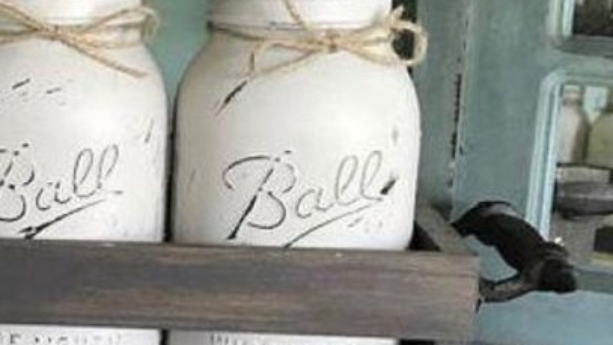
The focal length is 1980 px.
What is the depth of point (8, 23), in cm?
75.9
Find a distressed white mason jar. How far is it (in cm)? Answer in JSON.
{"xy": [294, 193], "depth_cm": 75.3}
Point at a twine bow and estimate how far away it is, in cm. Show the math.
Pixel: (329, 38)
Edges: (210, 26), (426, 42)
Span in the image = √((426 − 210)² + (42 − 26)²) = 217 px
Real span ≈ 8.2 cm
Depth = focal length × real span / span in the image = 1980 × 8.2 / 217 = 74.8 cm
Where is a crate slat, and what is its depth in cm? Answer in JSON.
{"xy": [50, 283], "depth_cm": 75.3}
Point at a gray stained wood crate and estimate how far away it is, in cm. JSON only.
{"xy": [79, 300], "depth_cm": 75.3}
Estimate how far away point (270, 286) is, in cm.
74.6
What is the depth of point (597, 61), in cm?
85.1
